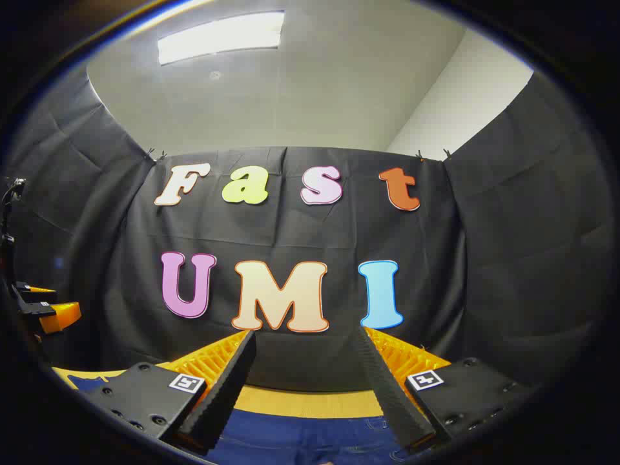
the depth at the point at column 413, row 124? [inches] 55.7 inches
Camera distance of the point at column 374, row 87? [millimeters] 1203 millimeters
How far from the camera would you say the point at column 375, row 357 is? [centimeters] 9.7 centimeters
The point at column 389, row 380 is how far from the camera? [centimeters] 6.9 centimeters
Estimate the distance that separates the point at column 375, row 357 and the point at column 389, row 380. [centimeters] 2.8 centimeters
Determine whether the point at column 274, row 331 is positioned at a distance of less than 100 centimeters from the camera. yes
